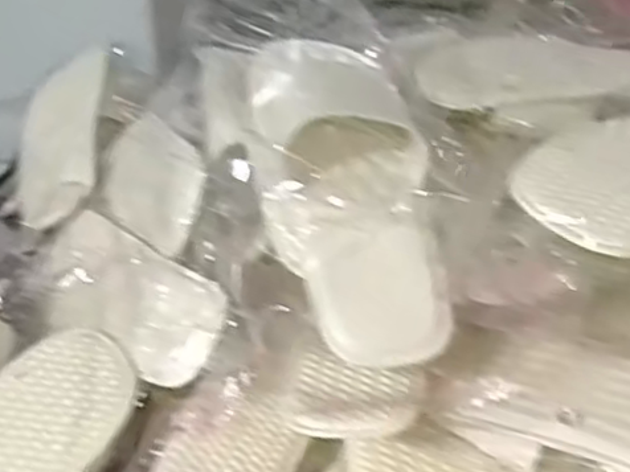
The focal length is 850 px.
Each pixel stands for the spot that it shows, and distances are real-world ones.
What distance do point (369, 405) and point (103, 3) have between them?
190.4cm

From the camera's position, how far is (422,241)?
500 mm

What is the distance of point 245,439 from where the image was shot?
52.4 cm

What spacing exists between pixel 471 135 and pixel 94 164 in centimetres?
34.9

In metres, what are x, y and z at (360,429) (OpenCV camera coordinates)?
(0.025, 0.104, 0.459)

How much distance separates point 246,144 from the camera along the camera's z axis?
0.53 metres

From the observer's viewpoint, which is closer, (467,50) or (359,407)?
(359,407)

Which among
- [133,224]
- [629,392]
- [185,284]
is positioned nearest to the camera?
[629,392]

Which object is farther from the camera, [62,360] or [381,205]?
[62,360]

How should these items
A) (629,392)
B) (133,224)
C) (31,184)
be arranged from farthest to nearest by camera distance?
(31,184), (133,224), (629,392)

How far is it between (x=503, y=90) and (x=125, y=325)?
1.003 feet

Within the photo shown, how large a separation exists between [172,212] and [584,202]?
26.2cm

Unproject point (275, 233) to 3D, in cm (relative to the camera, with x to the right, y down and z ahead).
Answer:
(-2.3, -0.2, 50.1)

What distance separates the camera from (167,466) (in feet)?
1.68

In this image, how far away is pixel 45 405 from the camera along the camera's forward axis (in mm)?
554

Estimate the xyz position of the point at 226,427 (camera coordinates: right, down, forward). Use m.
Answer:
(-0.054, 0.118, 0.526)

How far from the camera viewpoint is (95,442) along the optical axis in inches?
21.11

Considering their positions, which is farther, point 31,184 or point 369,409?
point 31,184

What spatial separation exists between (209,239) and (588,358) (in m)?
0.24

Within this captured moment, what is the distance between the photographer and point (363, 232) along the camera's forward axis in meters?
0.49

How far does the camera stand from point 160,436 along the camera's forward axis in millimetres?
531

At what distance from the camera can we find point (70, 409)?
1.804 ft

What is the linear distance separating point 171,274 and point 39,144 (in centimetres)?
29.0
